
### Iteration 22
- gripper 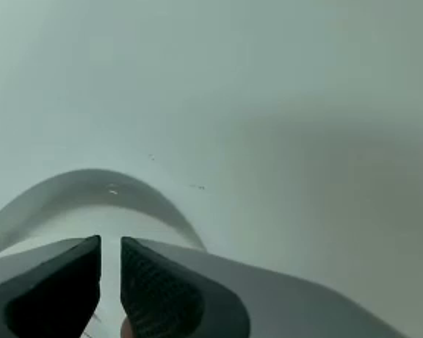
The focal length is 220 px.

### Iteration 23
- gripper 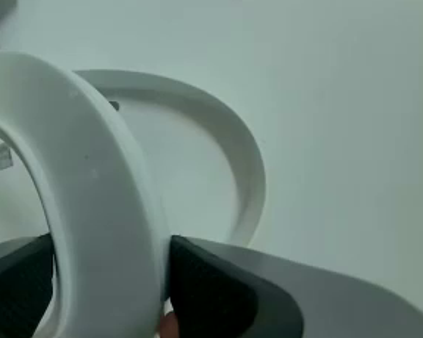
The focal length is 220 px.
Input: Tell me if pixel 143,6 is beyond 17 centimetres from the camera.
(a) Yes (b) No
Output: a
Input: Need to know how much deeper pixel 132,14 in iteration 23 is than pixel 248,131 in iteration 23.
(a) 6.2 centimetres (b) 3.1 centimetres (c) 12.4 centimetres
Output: a
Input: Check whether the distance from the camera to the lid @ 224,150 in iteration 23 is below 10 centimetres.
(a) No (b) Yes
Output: a
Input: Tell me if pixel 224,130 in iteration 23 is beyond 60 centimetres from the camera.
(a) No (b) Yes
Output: a
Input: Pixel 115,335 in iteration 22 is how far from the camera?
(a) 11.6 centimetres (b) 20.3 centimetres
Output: b
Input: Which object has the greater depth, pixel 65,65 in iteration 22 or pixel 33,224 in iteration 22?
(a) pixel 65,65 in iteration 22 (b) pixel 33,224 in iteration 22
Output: a
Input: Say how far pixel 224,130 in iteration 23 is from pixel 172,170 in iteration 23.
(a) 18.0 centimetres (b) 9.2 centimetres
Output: b
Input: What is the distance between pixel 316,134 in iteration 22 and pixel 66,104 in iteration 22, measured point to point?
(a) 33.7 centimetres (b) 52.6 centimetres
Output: a
